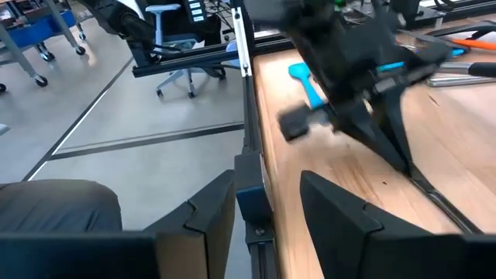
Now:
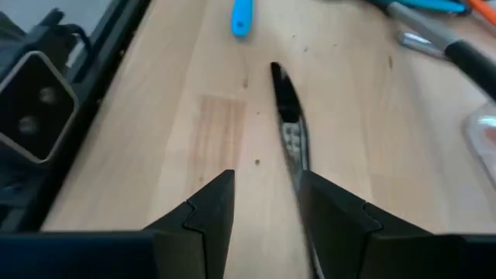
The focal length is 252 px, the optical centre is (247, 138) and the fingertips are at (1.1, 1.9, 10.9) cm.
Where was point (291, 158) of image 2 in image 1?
[404, 173]
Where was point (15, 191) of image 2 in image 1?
[262, 234]
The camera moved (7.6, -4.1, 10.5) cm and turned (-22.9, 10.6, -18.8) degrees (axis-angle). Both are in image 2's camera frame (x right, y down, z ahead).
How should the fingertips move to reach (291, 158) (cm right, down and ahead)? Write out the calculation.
Match in image 1: (404, 173)
Lens distortion: small
Without the rotation = (404, 173) rotated by (22.9, -10.6, 18.8) degrees = (343, 111)
Parallax in x = 343 − 291 = 52 px
Pixels from centre = 343 − 247 = 96 px
Depth = (focal length × move right − pixels from centre × move ahead) ÷ parallax = (252 × 7.6 − 96 × 10.5) ÷ 52 = (1915.2 − 1008) ÷ 52 = 907.2 ÷ 52 = 17.4 cm
Right of the camera = (x − centre x) × depth ÷ focal length = (291 − 247) × 17.4 ÷ 252 = 3.0 cm
Down from the camera = (y − centre y) × depth ÷ focal length = (158 − 138) × 17.4 ÷ 252 = 1.4 cm
From the fingertips = (right, down, depth) − fingertips = (3.0, 1.4, 17.4) − (1.1, 1.9, 10.9) = (1.9, -0.5, 6.5) cm
If I closed now, would that point be between the fingertips? no
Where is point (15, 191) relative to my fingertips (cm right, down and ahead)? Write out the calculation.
Match in image 1: (262, 234)
Lens distortion: small
Without the rotation = (262, 234) rotated by (22.9, -10.6, 18.8) degrees = (202, 123)
Parallax in x = 202 − 15 = 187 px
Pixels from centre = 202 − 247 = -45 px
Depth = (focal length × move right − pixels from centre × move ahead) ÷ parallax = (252 × 7.6 − (-45) × 10.5) ÷ 187 = (1915.2 − (-472.5)) ÷ 187 = 2387.7 ÷ 187 = 12.8 cm
Right of the camera = (x − centre x) × depth ÷ focal length = (15 − 247) × 12.8 ÷ 252 = -11.8 cm
Down from the camera = (y − centre y) × depth ÷ focal length = (191 − 138) × 12.8 ÷ 252 = 2.7 cm
From the fingertips = (right, down, depth) − fingertips = (-11.8, 2.7, 12.8) − (1.1, 1.9, 10.9) = (-12.9, 0.8, 1.9) cm
If I closed now, would that point be between the fingertips? no
